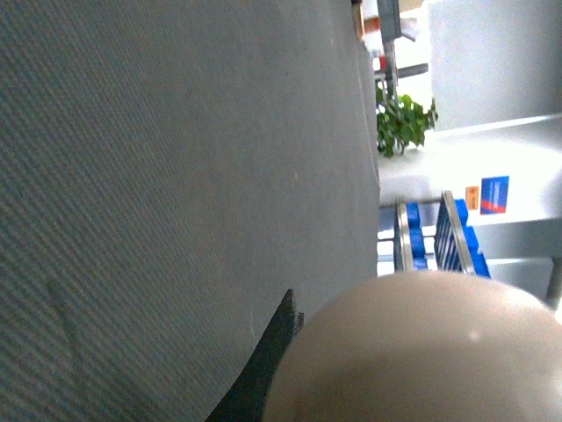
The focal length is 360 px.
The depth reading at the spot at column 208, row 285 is 172 mm.
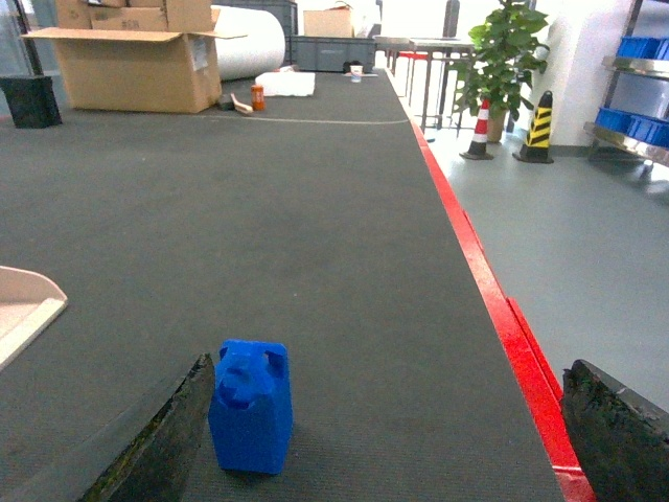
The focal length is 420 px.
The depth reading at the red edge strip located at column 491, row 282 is 537 mm.
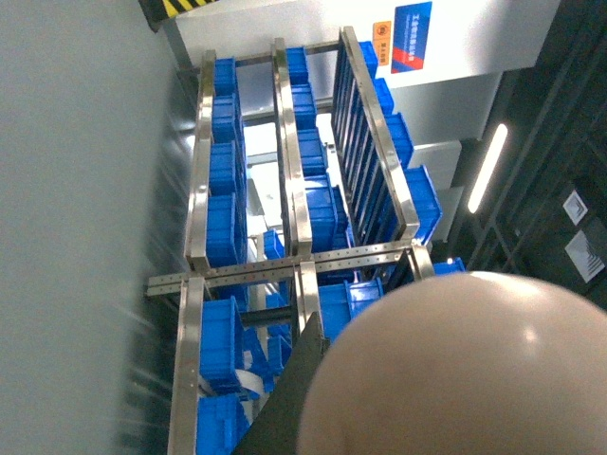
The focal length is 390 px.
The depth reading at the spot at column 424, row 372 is 67 mm.
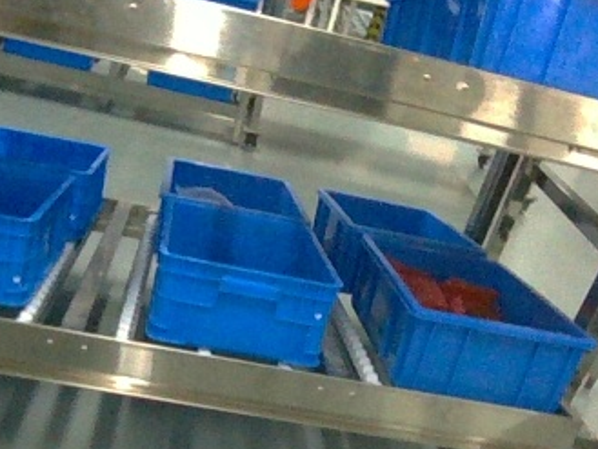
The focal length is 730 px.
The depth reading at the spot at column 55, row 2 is 975 mm.
